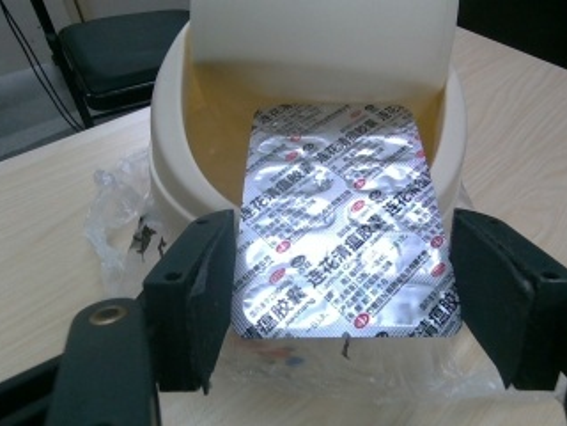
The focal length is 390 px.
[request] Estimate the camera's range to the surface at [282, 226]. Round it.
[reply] Around 0.10 meters.
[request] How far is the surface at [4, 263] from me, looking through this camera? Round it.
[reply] Around 0.29 meters.
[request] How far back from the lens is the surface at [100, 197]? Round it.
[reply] Around 0.29 meters.
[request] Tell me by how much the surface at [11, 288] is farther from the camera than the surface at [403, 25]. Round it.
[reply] Around 0.16 meters.
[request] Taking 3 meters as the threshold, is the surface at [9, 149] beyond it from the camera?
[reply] No.
